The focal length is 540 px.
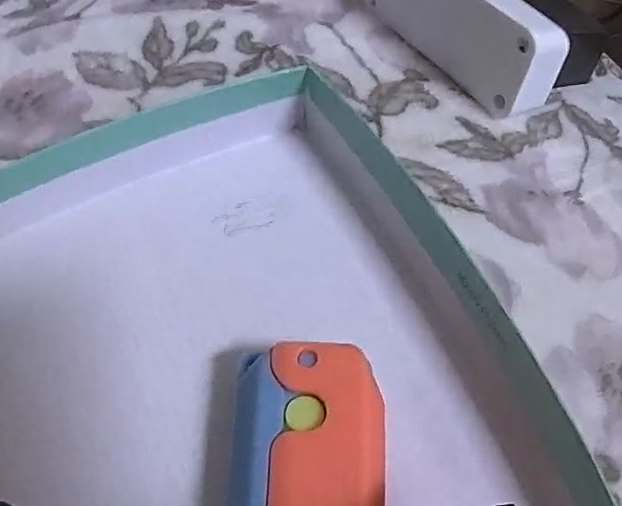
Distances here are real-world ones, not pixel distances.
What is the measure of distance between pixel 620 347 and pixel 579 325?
2.0 cm

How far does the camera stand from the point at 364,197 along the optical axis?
0.202m

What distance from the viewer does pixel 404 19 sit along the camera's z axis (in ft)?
0.887

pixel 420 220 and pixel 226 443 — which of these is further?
pixel 420 220

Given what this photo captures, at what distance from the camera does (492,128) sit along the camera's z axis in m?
0.242

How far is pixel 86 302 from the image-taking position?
6.87 inches

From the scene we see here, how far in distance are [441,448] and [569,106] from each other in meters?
0.202

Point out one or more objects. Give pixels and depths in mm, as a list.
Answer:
- white box (464, 24): 237 mm
- orange-and-blue toy (311, 472): 128 mm
- teal-rimmed white tray (446, 245): 168 mm

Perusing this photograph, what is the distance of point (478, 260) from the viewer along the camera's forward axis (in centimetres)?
19.7

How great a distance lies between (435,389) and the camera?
16.5cm

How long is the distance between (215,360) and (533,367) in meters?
0.097

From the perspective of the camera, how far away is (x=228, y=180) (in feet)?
0.683

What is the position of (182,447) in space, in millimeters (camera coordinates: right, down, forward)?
(-38, 57, 149)

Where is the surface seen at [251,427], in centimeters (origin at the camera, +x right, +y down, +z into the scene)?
(-1.5, 4.5, 13.5)

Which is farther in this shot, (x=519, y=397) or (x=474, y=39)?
(x=474, y=39)

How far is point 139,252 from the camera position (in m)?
0.187

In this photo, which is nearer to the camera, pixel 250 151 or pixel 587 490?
pixel 587 490
